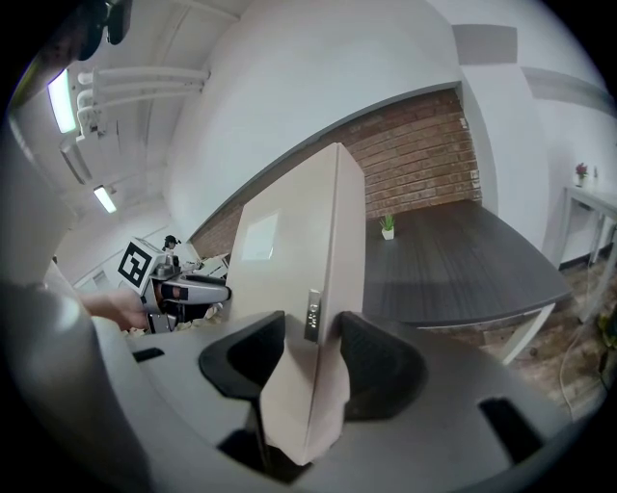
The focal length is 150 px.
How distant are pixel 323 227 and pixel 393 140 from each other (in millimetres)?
981

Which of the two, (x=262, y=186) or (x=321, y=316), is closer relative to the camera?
(x=321, y=316)

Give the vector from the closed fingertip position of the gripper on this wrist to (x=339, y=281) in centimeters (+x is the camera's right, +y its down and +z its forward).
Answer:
(2.6, -2.4, -0.7)

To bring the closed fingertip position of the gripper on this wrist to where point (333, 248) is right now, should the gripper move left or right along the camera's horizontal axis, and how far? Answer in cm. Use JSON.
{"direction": "right", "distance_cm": 2.1}

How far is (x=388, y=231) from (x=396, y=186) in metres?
0.415

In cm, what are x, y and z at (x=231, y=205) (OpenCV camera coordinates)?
(-109.0, -47.7, 176.0)

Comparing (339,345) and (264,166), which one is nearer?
(339,345)

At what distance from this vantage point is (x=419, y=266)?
41.9cm

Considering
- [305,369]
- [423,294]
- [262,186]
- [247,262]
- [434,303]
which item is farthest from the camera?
[262,186]

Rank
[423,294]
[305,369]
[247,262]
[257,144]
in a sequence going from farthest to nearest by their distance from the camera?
[257,144] → [423,294] → [247,262] → [305,369]

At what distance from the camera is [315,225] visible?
0.366 feet

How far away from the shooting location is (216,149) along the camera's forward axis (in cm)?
124.0

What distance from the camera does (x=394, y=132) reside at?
0.683 metres

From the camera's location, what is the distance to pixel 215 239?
250.4cm

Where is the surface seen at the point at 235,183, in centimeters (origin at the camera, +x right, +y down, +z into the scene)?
(-79.9, -59.6, 133.0)

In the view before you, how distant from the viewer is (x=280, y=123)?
2.763 feet

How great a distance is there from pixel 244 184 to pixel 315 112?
0.924 metres

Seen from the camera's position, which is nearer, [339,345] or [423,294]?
[339,345]

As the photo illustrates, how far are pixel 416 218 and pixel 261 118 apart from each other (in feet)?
4.194

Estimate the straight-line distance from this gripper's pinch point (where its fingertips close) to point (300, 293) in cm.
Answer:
1.5

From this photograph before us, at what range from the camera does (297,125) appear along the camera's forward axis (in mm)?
803

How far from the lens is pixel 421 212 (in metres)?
0.752

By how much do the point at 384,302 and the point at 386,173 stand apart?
81.0cm

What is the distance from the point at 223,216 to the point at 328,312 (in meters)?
2.384

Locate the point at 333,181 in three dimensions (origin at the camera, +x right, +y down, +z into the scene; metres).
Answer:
(0.016, -0.049, 0.114)

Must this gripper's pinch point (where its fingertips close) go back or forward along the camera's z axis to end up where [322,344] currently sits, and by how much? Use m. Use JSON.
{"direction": "back", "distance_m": 0.024}

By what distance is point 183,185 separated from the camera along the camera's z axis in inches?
79.27
